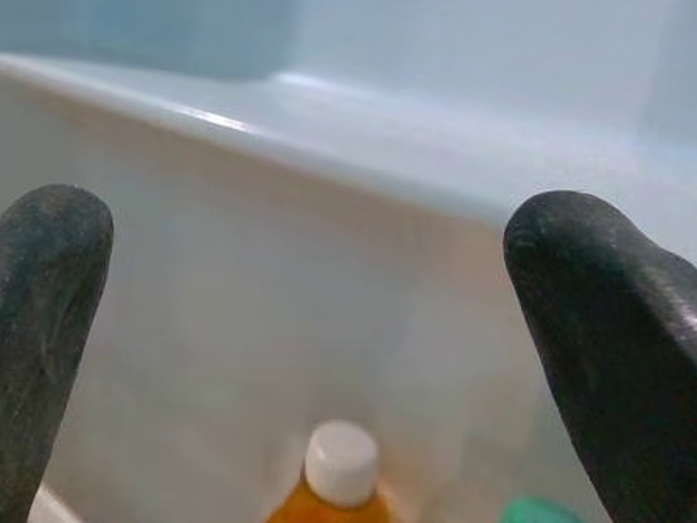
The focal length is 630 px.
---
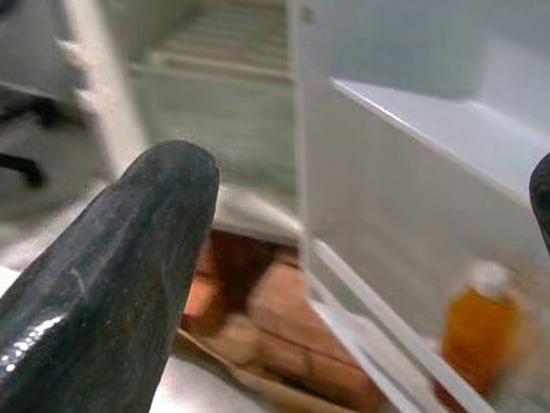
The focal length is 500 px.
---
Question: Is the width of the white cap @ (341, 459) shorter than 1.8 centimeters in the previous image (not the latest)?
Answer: Nope.

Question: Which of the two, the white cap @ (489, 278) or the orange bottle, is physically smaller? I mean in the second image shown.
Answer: The white cap.

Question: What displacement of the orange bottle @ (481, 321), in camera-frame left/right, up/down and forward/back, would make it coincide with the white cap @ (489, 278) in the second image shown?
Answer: 0.3 centimeters to the right, then 4.1 centimeters up, then 1.4 centimeters back.

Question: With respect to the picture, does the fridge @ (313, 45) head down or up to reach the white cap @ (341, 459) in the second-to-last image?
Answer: Down.

